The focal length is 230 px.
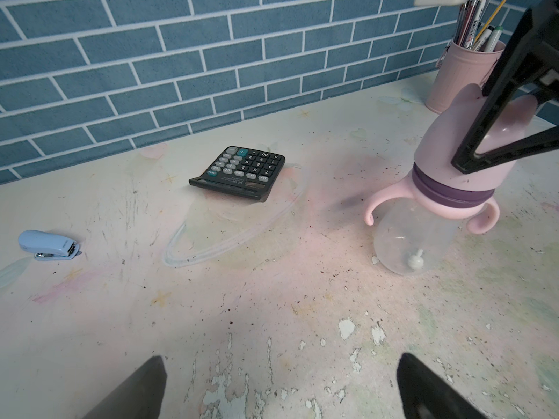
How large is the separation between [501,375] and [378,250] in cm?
16.3

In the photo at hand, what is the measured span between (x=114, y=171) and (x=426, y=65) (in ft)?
2.748

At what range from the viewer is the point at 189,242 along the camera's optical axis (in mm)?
333

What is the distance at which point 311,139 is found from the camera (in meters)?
0.486

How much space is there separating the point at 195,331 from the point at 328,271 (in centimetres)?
17.3

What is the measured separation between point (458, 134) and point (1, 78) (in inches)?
23.20

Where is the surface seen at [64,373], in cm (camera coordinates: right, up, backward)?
(-22.4, -16.0, -23.5)

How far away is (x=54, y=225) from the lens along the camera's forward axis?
0.360m

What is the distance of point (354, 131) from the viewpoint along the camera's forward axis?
19.68 inches

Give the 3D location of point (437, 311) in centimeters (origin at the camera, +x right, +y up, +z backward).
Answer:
(18.6, -11.3, -26.9)

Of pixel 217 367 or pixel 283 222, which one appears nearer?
pixel 217 367

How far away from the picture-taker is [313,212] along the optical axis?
364mm

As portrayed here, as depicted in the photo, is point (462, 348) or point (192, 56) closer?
point (462, 348)

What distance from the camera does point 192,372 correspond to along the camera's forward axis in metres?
0.234

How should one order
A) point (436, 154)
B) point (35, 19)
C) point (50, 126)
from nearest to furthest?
point (436, 154) → point (35, 19) → point (50, 126)

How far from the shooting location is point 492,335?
252 mm

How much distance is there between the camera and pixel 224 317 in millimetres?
268

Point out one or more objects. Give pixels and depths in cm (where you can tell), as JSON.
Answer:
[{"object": "pen cup", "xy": [457, 75], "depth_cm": 48.3}, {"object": "blue stapler", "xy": [49, 247], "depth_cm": 30.3}, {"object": "calculator", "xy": [239, 170], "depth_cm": 39.6}, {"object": "pink looped-handle ring", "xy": [455, 210]}]
